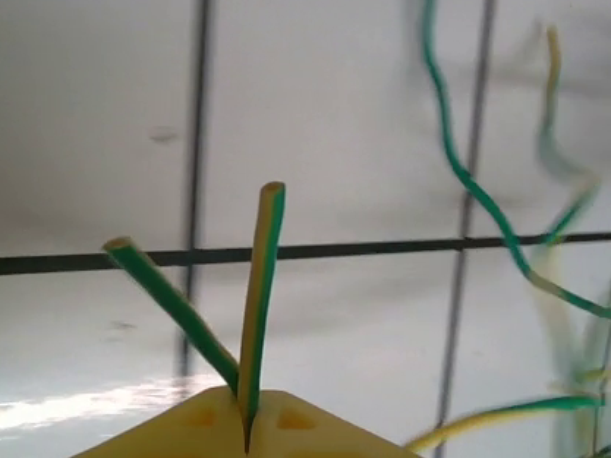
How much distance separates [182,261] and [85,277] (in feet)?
0.079

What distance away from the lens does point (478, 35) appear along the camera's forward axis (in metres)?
0.189

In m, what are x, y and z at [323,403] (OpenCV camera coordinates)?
(0.005, 0.052, 0.178)

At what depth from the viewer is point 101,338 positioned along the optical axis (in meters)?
0.134

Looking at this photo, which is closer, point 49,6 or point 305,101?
point 49,6

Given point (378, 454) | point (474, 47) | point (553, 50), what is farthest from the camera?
point (553, 50)

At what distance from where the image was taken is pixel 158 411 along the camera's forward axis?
14.6cm

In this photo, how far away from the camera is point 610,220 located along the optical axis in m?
0.252

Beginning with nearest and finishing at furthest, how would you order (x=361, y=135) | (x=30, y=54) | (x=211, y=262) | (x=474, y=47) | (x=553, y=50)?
(x=30, y=54)
(x=211, y=262)
(x=361, y=135)
(x=474, y=47)
(x=553, y=50)

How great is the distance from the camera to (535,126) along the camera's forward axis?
0.700 ft

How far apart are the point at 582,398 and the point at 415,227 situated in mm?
134

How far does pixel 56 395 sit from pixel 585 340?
21.4 centimetres

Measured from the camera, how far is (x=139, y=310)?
138 mm

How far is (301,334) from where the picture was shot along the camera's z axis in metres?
0.168

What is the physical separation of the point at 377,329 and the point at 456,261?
0.038m

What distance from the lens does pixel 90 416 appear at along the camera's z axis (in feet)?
0.444

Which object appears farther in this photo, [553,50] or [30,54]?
[553,50]

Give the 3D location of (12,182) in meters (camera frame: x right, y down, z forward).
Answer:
(-0.062, -0.010, 0.116)

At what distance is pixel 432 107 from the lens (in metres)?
0.183

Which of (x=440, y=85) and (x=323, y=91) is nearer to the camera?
(x=323, y=91)

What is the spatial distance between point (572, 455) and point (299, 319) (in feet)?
0.552

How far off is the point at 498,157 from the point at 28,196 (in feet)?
0.501

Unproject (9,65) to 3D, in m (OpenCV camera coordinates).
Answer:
(-0.061, -0.034, 0.112)
